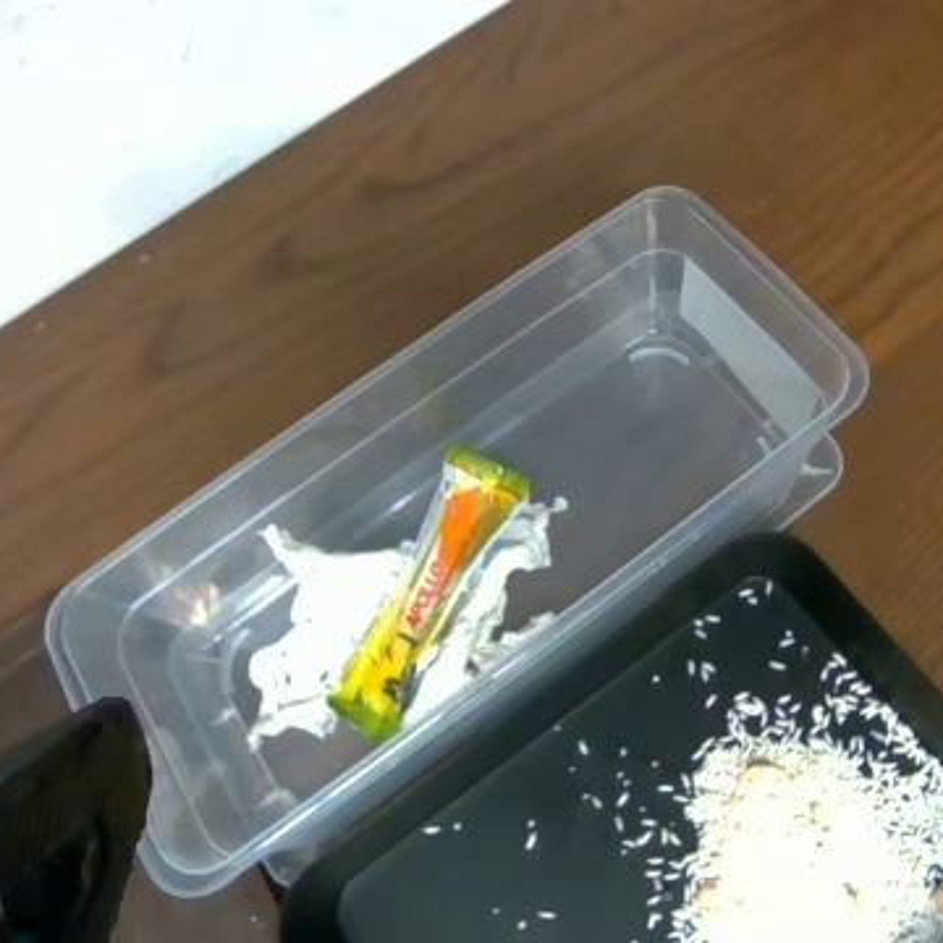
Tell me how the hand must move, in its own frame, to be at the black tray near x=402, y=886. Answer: To bring the fingertips to the black tray near x=402, y=886, the gripper must move 2.7 inches left, 9.8 inches down and 7.4 inches forward.
